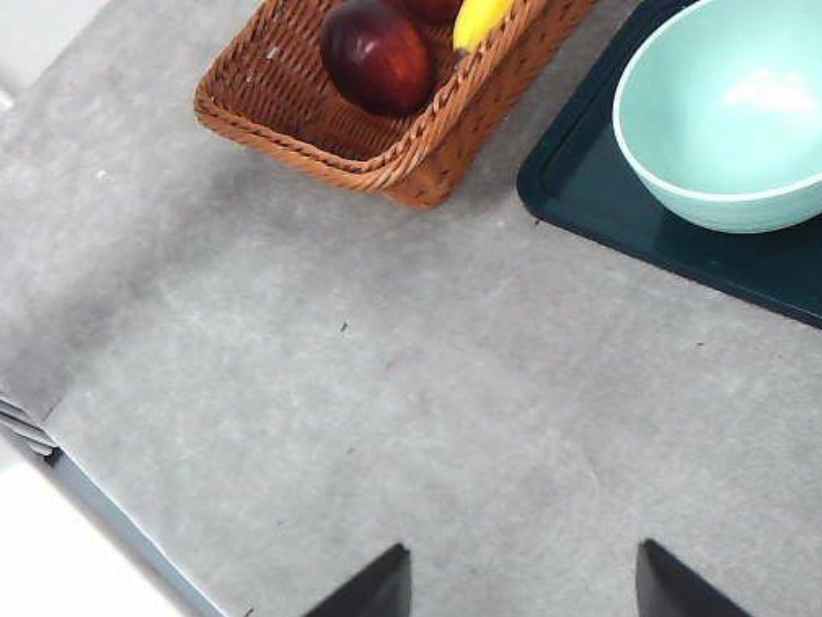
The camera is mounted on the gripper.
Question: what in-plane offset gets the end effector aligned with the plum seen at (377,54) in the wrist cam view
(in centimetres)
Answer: left 8.0 and up 9.7

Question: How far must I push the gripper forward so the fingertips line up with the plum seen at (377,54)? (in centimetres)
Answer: 35.1

